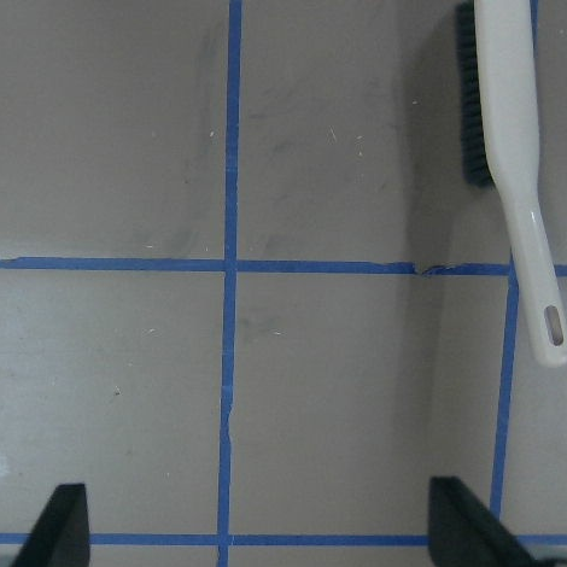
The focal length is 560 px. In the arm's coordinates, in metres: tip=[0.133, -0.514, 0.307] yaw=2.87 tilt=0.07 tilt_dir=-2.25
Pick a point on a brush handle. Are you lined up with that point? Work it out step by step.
Brush handle: pixel (541, 296)
Where the gripper would land: (220, 345)
Error right in the picture ≈ 0.222 m
Error up in the picture ≈ 0.039 m
Picture right, in the arm's axes = (cos(yaw), sin(yaw)) = (cos(2.87), sin(2.87)) = (-0.963, 0.268)
Picture up, in the arm's axes = (-sin(yaw), cos(yaw)) = (-0.268, -0.963)
Move = error right × picture right + error up × picture up = 0.222 × (-0.963, 0.268) + 0.039 × (-0.268, -0.963) = (-0.224, 0.022) m
New position = tip + move = (0.133, -0.514) + (-0.224, 0.022) = (-0.091, -0.492) m
Distance to move = √((-0.224)² + 0.022²) = 0.225 m
Lined up (within 0.02 m)? 0.225 ≥ 0.02, so no
